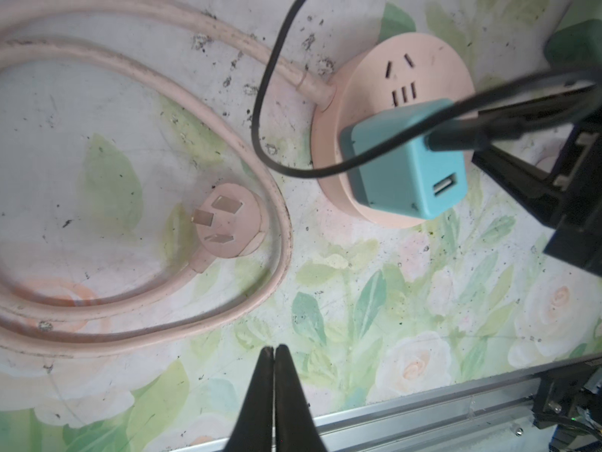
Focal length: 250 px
how much further back is the spot at pixel 105,397 compared to the pink three-pin plug @ 228,221
A. 53 millimetres
B. 25 millimetres
C. 36 millimetres
B
Pick the farther one: the spot at pixel 447,409 or the spot at pixel 19,226.
A. the spot at pixel 19,226
B. the spot at pixel 447,409
B
Compare the spot at pixel 424,378 with the spot at pixel 267,45: which one is closer to the camera?
A. the spot at pixel 267,45
B. the spot at pixel 424,378
A
Estimate how far from the lens the spot at pixel 142,286 is.
A. 282 millimetres
B. 138 millimetres
B
Camera distance of the spot at pixel 474,15?
A. 184 millimetres
B. 98 millimetres
A
Distance, the spot at pixel 142,286 to the pink three-pin plug @ 228,221?
A. 48 millimetres
B. 68 millimetres
B
